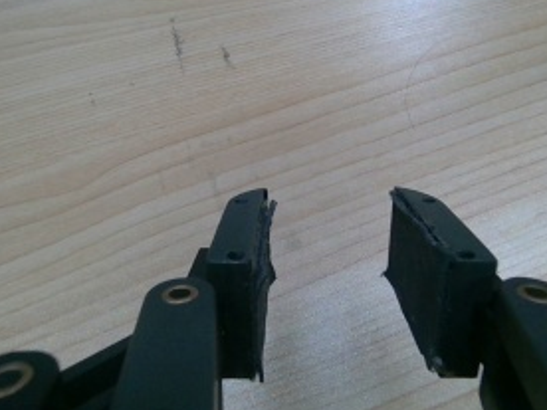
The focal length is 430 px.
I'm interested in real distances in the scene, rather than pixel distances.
Report the point-to-point distance between the point at (127,28) and the point at (466,282). No need to be exact. Spell it out.
Twenty-one centimetres.
Distance, the point at (421,369) to the point at (266,14)? No need to be exact. Spell it out.
Eighteen centimetres.
Say the depth of the point at (466,282). No need to be exact. Spell it out.
Seven centimetres.
need distance the point at (109,103) to the point at (183,191)
No need to be exact. Spell it out.
Six centimetres.
